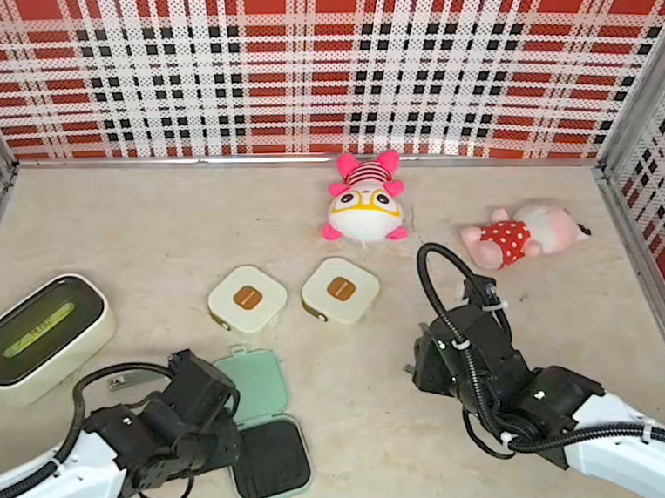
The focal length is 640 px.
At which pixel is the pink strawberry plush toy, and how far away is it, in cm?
(536, 229), 104.2 cm
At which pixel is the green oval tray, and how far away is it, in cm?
(50, 334), 93.5 cm
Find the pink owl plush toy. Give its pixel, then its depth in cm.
(365, 208), 107.3 cm
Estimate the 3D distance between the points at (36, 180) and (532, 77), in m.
0.943
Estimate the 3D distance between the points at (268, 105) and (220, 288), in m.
0.382
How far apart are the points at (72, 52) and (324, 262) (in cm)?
55.8
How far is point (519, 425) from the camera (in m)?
0.587
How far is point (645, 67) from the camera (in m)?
1.106
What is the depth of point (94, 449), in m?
0.576
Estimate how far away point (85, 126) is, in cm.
121.8
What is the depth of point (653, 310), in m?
1.048
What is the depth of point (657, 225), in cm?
113.3
